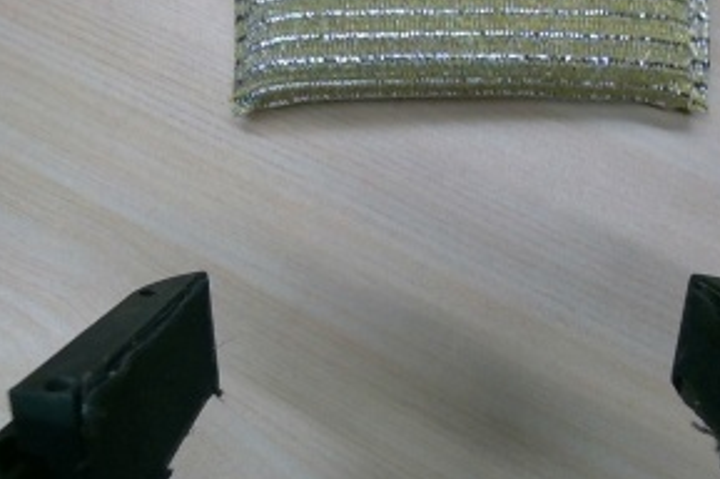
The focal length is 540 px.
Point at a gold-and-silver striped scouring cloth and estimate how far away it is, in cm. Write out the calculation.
Location: (357, 33)
Endpoints: (237, 39), (706, 39)
Span in pixels = 706 − 237 = 469 px
Physical span ≈ 12.9 cm
Depth = focal length × physical span / span in pixels = 540 × 12.9 / 469 = 14.9 cm
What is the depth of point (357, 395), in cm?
14.2
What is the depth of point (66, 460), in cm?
6.1
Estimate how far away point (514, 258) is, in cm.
14.7
